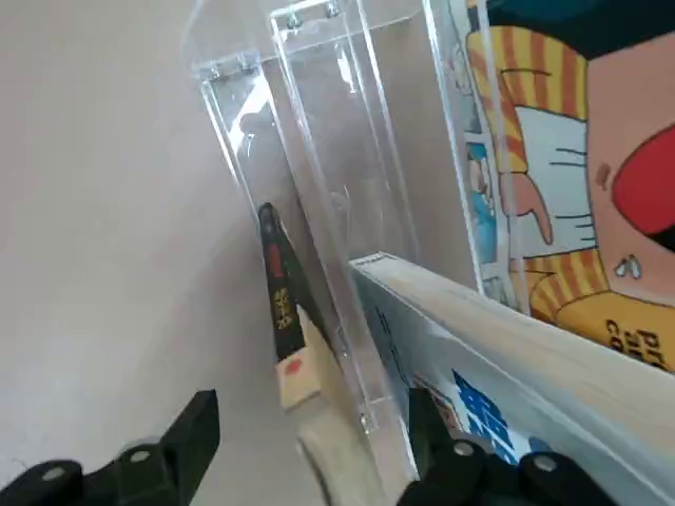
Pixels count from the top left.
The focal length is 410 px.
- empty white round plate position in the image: Can't see any empty white round plate.
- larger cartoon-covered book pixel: (x=560, y=210)
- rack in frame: Yes.
